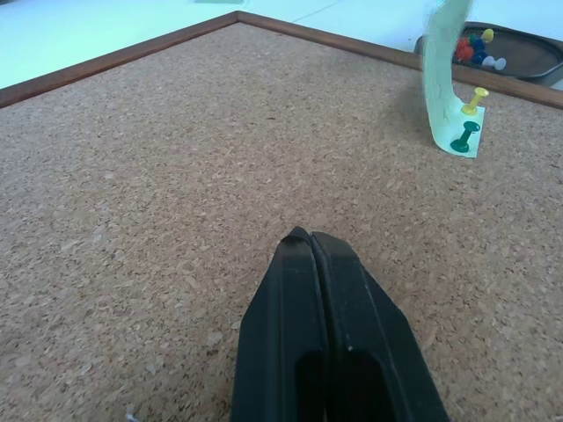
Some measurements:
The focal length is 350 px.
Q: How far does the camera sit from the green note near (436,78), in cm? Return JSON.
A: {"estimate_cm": 14.4}
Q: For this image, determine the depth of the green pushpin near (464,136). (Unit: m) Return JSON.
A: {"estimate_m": 0.150}
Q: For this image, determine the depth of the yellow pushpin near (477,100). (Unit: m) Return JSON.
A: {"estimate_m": 0.170}
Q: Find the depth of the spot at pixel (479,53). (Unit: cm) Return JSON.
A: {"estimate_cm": 22.7}
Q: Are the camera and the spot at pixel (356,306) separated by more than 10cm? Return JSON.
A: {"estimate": false}
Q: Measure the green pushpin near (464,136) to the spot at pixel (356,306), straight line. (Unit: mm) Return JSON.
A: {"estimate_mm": 118}
